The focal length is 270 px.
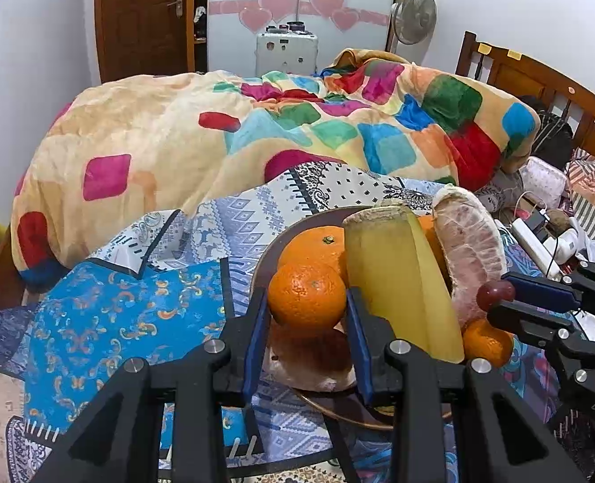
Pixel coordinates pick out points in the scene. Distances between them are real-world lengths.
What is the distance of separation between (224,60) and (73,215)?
164.7 centimetres

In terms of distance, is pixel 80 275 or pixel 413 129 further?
pixel 413 129

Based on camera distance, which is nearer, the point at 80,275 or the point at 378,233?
the point at 378,233

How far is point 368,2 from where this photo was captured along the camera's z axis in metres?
1.37

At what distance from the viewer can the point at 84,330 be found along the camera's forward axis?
0.525 ft

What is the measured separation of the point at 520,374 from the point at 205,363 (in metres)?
0.23

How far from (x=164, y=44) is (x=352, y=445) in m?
2.60

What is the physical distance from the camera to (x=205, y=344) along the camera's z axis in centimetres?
8.0

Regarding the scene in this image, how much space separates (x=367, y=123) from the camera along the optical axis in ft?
1.67

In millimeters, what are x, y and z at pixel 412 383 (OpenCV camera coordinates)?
(30, 39, 62)

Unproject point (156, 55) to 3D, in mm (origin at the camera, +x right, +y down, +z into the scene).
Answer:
(-1231, -1546, 1697)

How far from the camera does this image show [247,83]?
2.529 feet

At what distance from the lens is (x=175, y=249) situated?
321mm

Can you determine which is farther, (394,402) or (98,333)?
(98,333)

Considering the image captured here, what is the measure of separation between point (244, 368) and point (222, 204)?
0.942 feet

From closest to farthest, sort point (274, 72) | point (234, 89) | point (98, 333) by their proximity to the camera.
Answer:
point (98, 333) < point (234, 89) < point (274, 72)

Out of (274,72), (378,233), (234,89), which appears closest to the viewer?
(378,233)

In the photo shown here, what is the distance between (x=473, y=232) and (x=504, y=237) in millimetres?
154

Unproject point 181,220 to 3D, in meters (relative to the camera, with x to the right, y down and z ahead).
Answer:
(-0.144, -0.024, 0.318)

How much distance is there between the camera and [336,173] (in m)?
0.37

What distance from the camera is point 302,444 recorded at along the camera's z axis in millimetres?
128

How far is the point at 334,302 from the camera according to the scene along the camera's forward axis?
10.6 centimetres

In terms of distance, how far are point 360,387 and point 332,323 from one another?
3.4 cm
